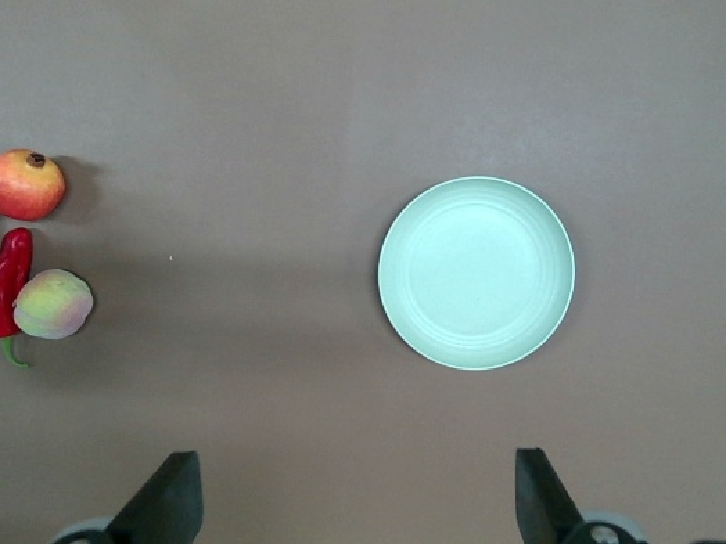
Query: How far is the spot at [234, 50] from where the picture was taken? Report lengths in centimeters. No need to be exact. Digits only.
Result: 62
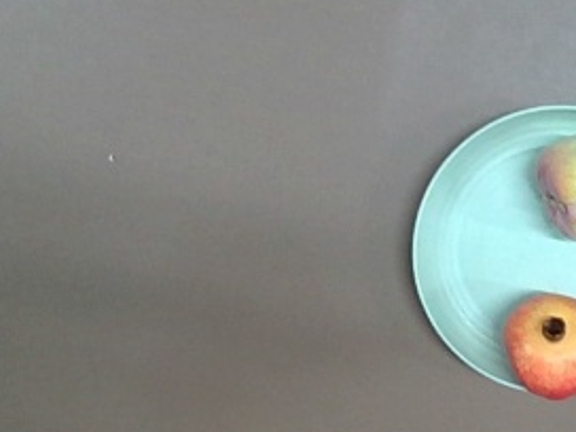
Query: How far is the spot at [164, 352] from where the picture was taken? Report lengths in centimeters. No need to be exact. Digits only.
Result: 71
